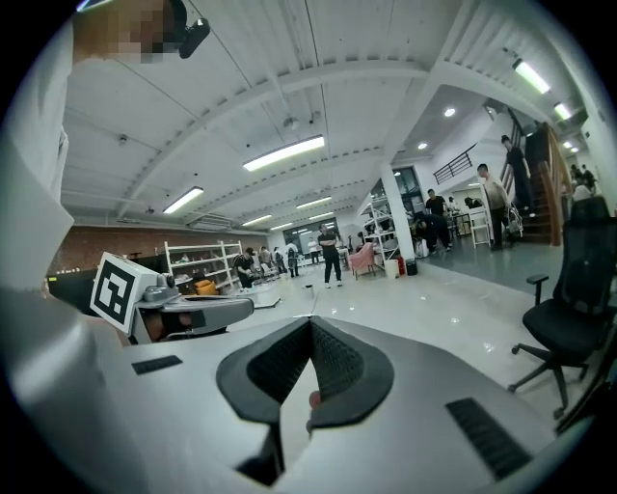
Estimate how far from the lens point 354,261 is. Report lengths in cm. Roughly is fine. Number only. 370
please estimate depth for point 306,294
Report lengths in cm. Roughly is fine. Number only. 313
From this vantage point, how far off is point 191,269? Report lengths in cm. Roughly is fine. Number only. 332
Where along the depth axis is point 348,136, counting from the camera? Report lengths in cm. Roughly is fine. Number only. 223
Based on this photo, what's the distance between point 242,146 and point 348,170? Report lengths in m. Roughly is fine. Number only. 2.79
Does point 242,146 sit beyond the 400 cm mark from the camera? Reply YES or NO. NO
